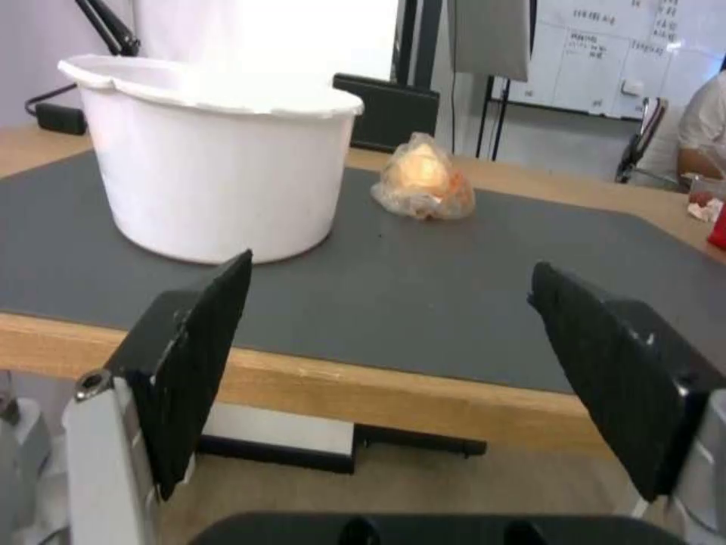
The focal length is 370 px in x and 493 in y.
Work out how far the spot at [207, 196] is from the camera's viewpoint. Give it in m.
0.247 metres
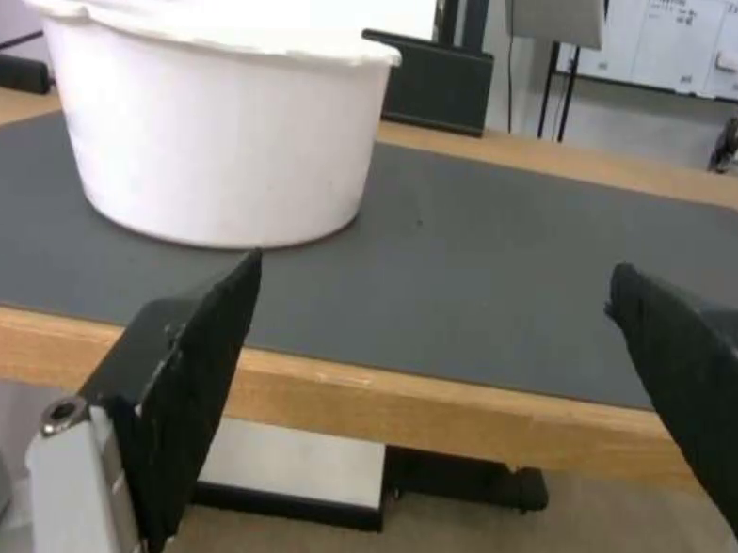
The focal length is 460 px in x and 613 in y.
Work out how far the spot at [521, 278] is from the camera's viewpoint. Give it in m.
0.305 metres
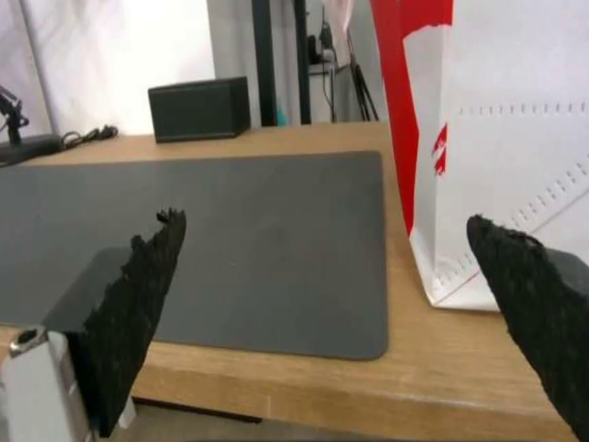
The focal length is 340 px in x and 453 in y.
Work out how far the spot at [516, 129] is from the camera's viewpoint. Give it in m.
0.179 metres
